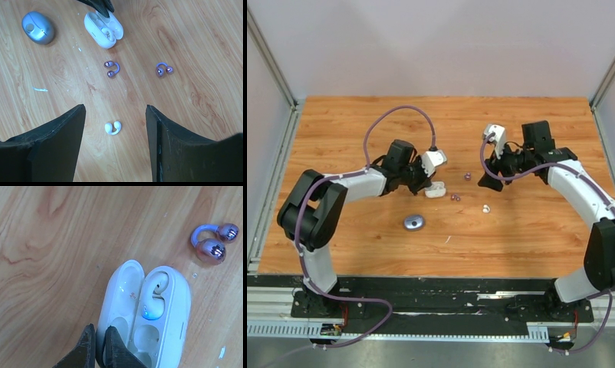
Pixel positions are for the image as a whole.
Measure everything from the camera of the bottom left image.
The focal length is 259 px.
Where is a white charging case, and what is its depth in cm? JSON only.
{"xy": [172, 317], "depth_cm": 13.8}
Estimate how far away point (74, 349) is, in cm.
10.8
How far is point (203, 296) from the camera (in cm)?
17.1
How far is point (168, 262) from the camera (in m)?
0.172
